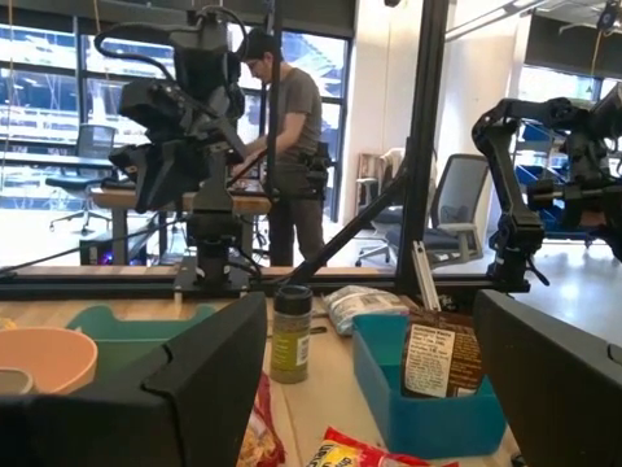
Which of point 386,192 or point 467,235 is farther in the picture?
point 467,235

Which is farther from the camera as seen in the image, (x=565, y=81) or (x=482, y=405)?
(x=565, y=81)

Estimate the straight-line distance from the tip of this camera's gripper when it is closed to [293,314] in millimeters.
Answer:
371

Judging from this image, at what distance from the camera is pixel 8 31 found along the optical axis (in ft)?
12.221

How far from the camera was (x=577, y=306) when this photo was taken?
2978mm

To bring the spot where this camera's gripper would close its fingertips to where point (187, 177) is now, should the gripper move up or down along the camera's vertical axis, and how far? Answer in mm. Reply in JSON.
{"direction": "up", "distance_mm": 85}

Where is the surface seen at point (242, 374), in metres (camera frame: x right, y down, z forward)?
(-0.014, 0.029, 0.086)

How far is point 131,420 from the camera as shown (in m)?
0.049

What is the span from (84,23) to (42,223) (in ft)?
5.971

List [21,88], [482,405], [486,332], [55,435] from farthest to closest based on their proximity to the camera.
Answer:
1. [21,88]
2. [482,405]
3. [486,332]
4. [55,435]

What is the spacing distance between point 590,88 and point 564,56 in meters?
0.482

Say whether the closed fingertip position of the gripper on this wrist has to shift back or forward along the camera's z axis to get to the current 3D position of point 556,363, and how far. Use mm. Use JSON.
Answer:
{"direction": "back", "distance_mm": 37}

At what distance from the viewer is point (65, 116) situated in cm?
387.3

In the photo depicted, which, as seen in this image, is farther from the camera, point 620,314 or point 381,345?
point 620,314

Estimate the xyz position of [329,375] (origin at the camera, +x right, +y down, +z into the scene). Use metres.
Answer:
(0.024, 0.171, 0.504)

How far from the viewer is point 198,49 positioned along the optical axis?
19.06 inches

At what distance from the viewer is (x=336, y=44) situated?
4422 millimetres

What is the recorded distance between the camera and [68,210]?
394.3 cm

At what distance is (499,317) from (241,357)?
0.186 ft

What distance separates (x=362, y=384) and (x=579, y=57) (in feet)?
17.853

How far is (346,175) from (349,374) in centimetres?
423.0

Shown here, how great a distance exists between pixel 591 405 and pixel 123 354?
0.459 m

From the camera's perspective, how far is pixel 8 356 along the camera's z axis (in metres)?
0.412

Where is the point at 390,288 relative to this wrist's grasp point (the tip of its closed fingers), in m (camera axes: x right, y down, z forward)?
(0.137, 0.086, 0.692)

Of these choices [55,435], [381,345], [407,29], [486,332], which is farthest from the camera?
[407,29]

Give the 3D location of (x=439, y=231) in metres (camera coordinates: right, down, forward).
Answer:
(0.866, -0.013, 2.759)

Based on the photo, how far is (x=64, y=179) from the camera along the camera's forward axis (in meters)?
3.876
